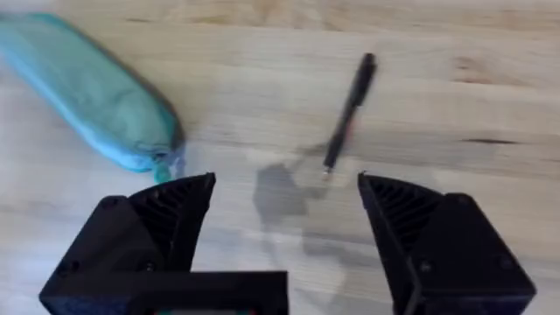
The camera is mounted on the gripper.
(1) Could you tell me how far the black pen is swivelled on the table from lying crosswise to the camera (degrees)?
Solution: 69
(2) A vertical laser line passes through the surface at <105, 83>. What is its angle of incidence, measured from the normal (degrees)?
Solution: 58
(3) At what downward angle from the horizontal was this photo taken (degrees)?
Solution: 83
